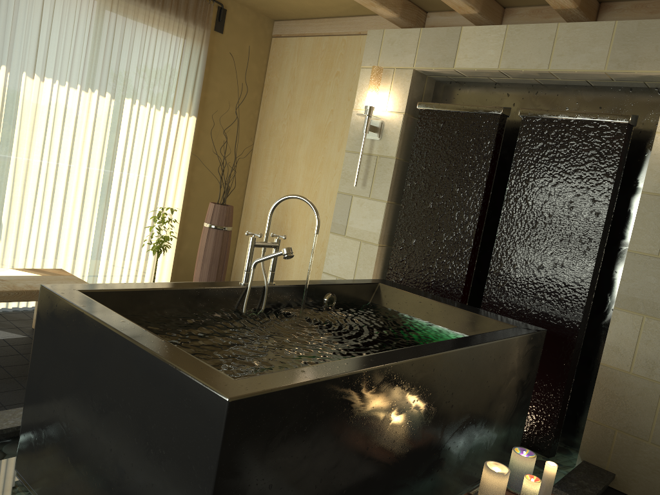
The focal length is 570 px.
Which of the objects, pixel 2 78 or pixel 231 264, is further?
pixel 231 264

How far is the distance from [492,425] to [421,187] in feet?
5.54

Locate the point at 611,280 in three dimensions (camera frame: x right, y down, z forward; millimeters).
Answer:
(1634, 243, 3312)

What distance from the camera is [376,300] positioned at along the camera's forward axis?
3.42 metres

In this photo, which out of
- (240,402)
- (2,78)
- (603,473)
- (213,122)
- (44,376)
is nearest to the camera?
(240,402)

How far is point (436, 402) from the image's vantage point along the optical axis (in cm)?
219

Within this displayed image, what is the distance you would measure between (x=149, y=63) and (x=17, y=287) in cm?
205

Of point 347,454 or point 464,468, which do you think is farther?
point 464,468

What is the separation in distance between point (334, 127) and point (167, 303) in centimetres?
277

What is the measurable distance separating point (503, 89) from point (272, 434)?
303cm

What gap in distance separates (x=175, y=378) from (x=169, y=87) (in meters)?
3.56

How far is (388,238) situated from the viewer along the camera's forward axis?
409 cm

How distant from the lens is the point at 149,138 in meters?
4.54

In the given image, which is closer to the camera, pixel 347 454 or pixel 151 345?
pixel 151 345

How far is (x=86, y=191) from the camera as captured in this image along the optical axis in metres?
4.23

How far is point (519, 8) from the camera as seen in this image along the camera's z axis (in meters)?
3.76

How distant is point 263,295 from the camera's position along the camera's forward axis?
108 inches

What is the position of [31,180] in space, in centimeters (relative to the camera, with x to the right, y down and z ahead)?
(-206, -40, 394)

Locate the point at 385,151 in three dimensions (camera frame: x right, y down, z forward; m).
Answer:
(0.39, -0.61, 4.01)

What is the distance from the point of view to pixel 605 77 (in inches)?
125

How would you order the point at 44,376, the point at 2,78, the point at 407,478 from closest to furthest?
the point at 44,376 → the point at 407,478 → the point at 2,78

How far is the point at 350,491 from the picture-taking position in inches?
72.7

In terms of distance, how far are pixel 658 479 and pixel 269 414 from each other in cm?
238
